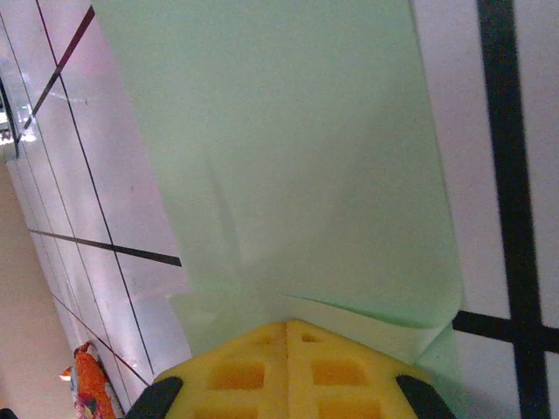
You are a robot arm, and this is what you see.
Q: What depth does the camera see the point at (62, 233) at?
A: around 31 centimetres
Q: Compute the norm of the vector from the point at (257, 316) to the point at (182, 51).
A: around 8 centimetres
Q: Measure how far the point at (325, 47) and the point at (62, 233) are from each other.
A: around 32 centimetres
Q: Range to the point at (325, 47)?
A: around 6 centimetres
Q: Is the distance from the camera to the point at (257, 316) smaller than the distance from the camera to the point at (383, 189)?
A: nope
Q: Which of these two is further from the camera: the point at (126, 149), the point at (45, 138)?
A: the point at (45, 138)
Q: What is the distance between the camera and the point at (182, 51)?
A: around 9 centimetres
